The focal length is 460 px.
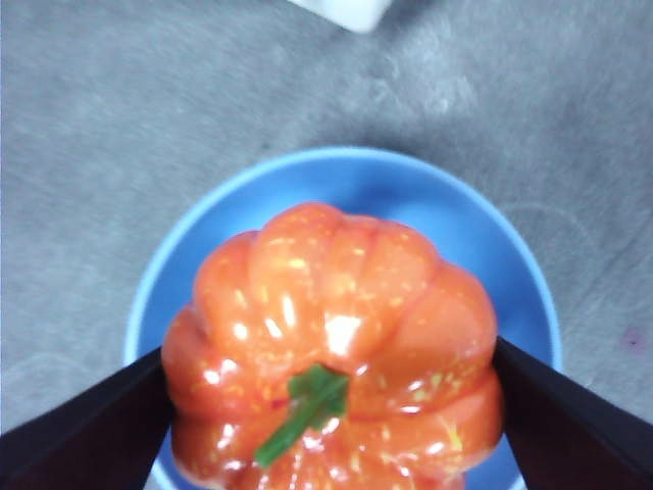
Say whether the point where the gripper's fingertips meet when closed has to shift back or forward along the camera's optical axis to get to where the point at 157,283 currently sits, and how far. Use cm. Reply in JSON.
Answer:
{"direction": "forward", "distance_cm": 2.4}

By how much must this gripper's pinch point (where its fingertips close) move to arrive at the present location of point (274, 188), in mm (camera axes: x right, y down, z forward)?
(-22, -49, 37)

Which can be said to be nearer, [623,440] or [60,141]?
[623,440]

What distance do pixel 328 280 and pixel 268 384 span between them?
24 millimetres

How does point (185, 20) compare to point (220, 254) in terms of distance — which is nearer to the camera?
point (220, 254)

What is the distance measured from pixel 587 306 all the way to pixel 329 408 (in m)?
0.161

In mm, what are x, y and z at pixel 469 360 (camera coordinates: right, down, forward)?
(27, 24, 93)

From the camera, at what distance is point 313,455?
88 mm

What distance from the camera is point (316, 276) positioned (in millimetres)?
93

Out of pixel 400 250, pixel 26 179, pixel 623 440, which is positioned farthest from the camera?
pixel 26 179

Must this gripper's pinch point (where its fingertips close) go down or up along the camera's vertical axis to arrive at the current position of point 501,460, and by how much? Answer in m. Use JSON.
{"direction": "down", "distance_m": 0.042}

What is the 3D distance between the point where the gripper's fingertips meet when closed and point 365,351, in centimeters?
3.5

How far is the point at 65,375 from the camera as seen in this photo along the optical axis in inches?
7.79

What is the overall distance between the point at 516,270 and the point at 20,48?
8.80 inches

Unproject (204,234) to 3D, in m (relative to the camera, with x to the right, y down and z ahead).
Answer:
(-0.044, -0.003, 0.156)

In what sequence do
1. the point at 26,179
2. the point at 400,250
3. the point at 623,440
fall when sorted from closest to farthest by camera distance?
the point at 623,440
the point at 400,250
the point at 26,179

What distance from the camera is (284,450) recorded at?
82 mm

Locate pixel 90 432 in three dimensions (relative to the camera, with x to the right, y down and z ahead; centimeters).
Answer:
(-4.3, 3.4, 8.2)

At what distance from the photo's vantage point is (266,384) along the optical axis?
3.60 inches

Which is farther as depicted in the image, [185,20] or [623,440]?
[185,20]

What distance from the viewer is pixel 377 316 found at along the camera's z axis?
0.090 m

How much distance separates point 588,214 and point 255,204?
0.145 metres

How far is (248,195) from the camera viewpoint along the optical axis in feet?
0.511

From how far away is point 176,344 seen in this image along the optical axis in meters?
0.100

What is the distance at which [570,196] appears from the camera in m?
0.204

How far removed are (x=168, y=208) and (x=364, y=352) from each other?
140 millimetres

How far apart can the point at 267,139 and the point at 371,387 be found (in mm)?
138
